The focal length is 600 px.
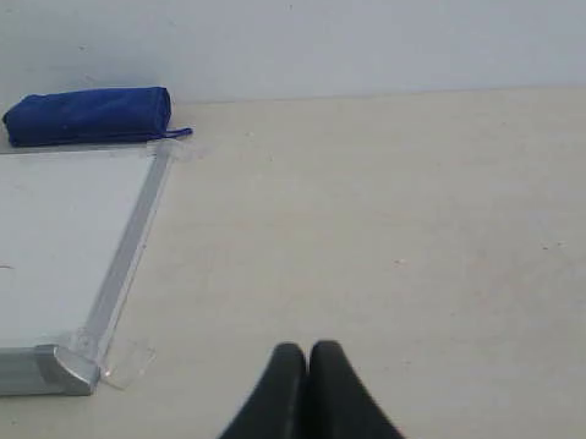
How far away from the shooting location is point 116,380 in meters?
0.350

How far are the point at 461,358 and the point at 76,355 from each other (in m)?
0.217

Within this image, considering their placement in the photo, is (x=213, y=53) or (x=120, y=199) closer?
(x=120, y=199)

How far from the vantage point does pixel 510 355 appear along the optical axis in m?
0.343

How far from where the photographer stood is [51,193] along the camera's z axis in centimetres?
52.5

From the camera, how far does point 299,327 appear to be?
37.4 cm

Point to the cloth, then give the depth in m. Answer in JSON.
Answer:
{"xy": [88, 116], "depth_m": 0.581}

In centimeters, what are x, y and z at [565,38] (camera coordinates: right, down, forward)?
(27.9, -18.5, 61.5)

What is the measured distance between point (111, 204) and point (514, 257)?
1.043 ft

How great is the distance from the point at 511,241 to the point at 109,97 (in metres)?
0.401

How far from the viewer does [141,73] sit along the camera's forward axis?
2.150 ft

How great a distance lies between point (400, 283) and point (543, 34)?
36.4 cm

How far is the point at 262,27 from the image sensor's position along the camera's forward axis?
0.620 m

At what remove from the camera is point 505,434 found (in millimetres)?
301

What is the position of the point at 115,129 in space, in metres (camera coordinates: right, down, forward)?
(-0.169, -0.086, 0.585)

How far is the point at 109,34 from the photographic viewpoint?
0.630 metres

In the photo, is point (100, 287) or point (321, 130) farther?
point (321, 130)

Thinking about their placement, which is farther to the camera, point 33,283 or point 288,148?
point 288,148
